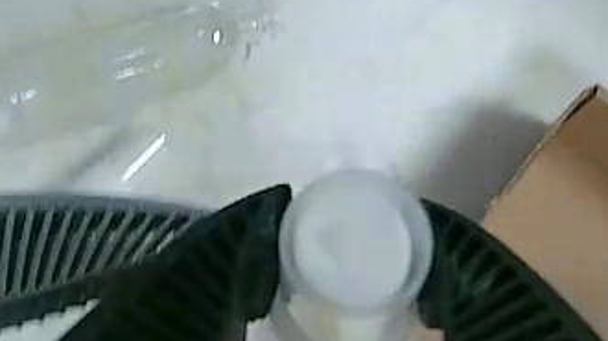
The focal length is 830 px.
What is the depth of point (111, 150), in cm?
33.5
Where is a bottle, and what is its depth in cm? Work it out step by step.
Pixel: (32, 93)
Opposite edges: (99, 27), (122, 122)
Apparent size = sqrt((122 - 99)^2 + (122 - 27)^2) = 98 px
Physical size ≈ 4.2 cm
Depth = focal length * physical size / apparent size = 830 * 4.2 / 98 = 35.6 cm
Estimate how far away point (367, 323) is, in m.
0.120
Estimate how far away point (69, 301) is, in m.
0.153
